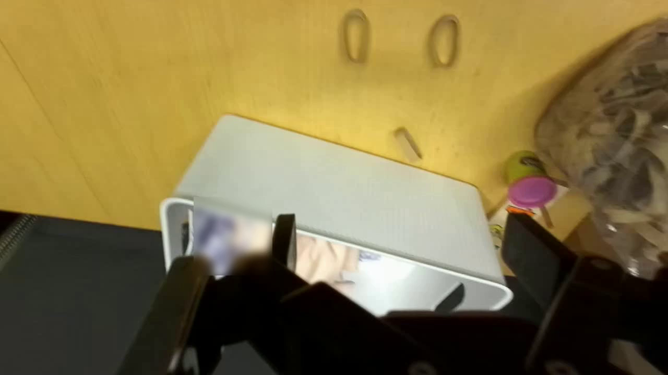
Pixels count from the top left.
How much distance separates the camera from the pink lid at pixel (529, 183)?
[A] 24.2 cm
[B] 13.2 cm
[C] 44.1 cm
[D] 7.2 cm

C

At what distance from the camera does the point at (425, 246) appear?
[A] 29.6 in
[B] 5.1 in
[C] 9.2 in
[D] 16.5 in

D

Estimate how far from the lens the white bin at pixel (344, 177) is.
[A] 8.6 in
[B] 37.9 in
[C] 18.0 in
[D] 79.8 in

C

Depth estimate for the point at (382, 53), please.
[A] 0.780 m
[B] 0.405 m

B

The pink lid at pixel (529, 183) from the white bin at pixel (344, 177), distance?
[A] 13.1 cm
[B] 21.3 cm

B

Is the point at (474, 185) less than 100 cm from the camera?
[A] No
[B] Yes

B

